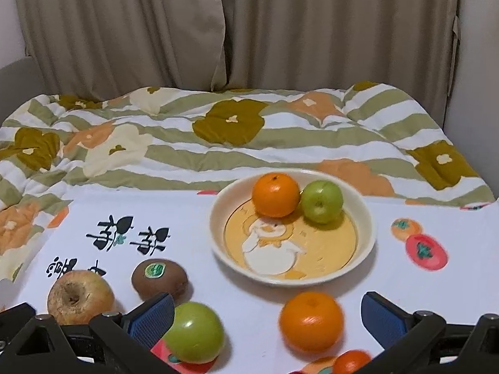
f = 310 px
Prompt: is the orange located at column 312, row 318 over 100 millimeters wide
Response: no

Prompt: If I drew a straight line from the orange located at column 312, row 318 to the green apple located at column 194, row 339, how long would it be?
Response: approx. 100 millimeters

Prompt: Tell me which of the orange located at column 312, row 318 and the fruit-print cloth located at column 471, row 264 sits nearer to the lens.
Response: the orange

